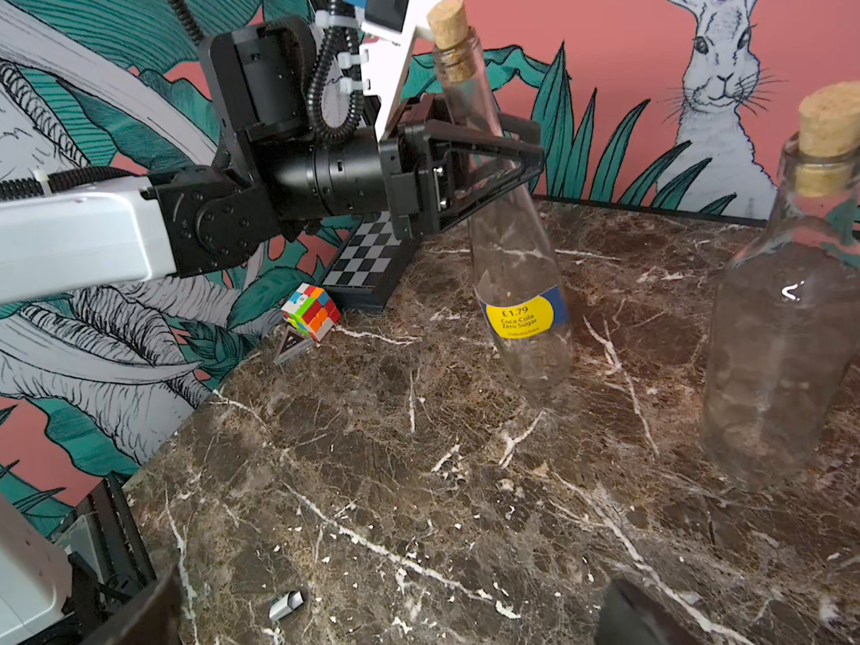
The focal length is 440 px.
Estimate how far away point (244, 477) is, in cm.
58.1
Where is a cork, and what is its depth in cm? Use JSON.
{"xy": [836, 113], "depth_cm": 17.0}
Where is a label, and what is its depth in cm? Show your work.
Position in the image: (520, 322)
Edge pixels: (492, 325), (565, 305)
Apparent span = sqrt((565 - 492)^2 + (325 - 305)^2) = 76 px
Actual span ≈ 6.1 cm
Distance from the camera = focal length * actual span / apparent span = 440 * 6.1 / 76 = 35.3 cm
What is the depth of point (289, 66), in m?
0.285
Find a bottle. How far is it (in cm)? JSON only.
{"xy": [796, 294], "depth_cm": 21.3}
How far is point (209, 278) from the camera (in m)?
0.722
